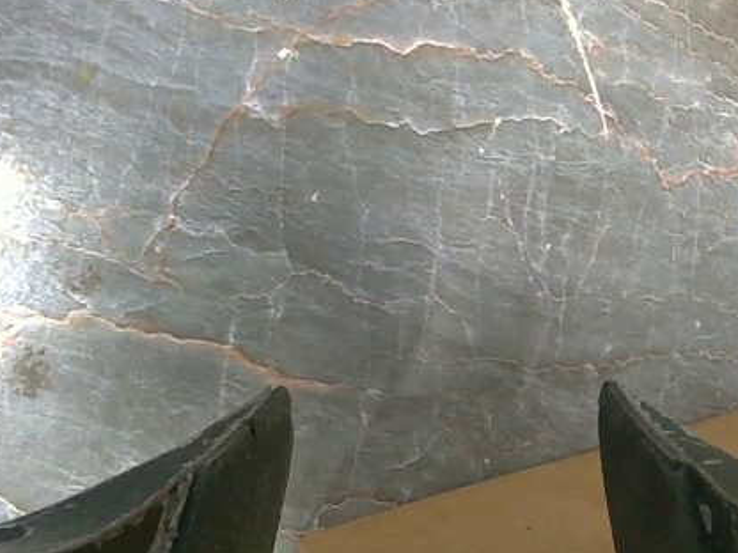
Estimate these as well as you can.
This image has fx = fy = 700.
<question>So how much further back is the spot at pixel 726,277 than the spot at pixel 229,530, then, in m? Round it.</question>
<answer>0.13 m</answer>
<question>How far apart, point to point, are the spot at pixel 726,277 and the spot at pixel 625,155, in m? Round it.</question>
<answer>0.06 m</answer>
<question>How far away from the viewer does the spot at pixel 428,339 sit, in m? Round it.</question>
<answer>0.20 m</answer>
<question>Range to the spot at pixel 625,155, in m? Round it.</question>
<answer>0.22 m</answer>
